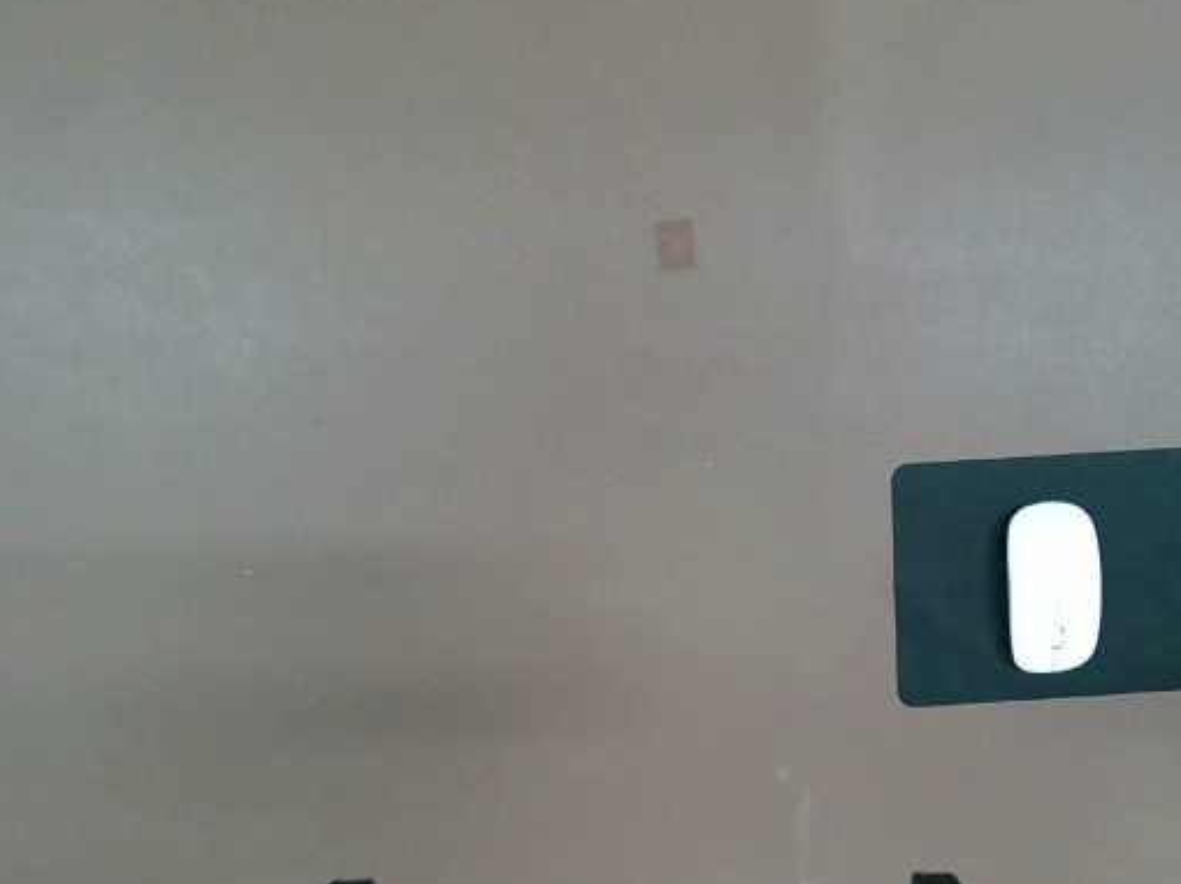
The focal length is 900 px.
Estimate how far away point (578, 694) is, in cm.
59.8
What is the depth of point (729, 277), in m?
0.552
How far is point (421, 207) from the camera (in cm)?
54.5
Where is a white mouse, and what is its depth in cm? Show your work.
Position in the image: (1052, 537)
Endpoints: (1054, 502), (1054, 671)
Size in pixels = 671 - 502 = 169 px
Actual size ≈ 10.9 cm
Distance = focal length × actual size / size in pixels = 900 × 10.9 / 169 = 58.0 cm
